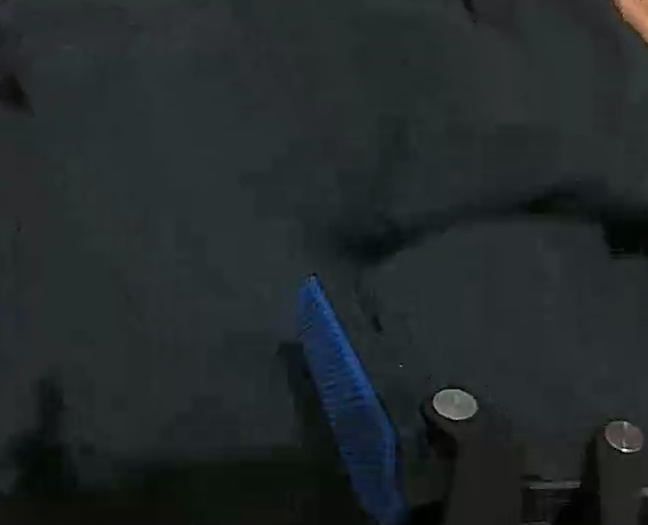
> How much distance separates the camera from the spot at (403, 227)? No need to be exact.
25 cm
> How much distance separates the camera from the spot at (136, 422)? No need to be exact.
20 cm
> How much distance separates the camera from the spot at (112, 216)? No need to be exact.
23 cm
> How much distance separates the camera from the spot at (128, 235)? No need to be exact.
22 cm
> How much distance separates the camera from the spot at (363, 429)? No need to be exact.
9 cm
